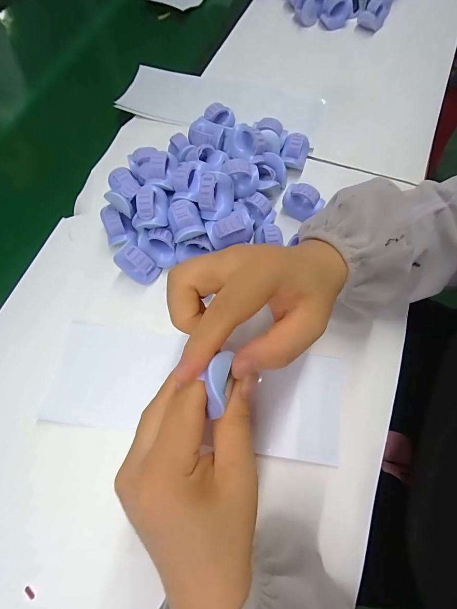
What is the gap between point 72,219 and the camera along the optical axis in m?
0.331

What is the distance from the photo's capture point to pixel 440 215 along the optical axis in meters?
0.222

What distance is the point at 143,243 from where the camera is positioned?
11.05 inches

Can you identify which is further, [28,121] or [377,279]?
[28,121]

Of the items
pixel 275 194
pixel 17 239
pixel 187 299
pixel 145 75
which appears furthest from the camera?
pixel 17 239

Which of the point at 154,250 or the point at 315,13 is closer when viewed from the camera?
the point at 154,250

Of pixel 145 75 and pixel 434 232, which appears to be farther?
pixel 145 75

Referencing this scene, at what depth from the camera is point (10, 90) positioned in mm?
925

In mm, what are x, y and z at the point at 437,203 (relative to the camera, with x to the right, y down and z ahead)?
(162, -79, 226)

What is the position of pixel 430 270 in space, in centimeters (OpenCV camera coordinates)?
(15.9, -2.7, 23.0)

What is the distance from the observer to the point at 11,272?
1.346m

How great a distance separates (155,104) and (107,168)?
0.242 metres

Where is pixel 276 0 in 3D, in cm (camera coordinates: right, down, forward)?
(7.6, -48.2, 46.7)

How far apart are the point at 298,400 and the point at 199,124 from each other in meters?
0.307

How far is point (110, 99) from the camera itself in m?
0.969

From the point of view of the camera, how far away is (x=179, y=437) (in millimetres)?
148

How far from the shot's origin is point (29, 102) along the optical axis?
3.158 ft

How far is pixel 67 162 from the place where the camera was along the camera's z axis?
3.728 feet

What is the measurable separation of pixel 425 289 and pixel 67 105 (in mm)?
1199

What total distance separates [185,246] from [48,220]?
1.294 m

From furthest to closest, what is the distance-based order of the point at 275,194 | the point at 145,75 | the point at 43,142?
1. the point at 43,142
2. the point at 145,75
3. the point at 275,194

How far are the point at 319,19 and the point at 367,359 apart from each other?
505 mm
